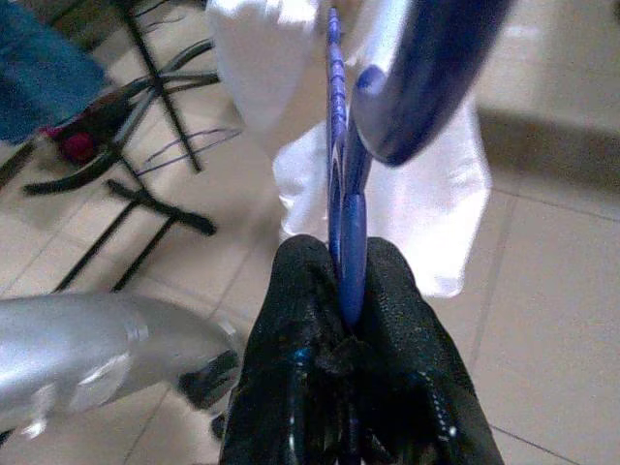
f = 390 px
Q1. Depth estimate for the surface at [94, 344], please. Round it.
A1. ~31 centimetres

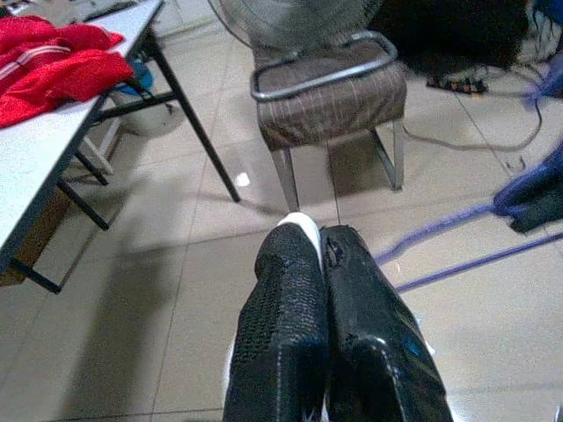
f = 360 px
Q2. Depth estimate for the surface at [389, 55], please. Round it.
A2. ~94 centimetres

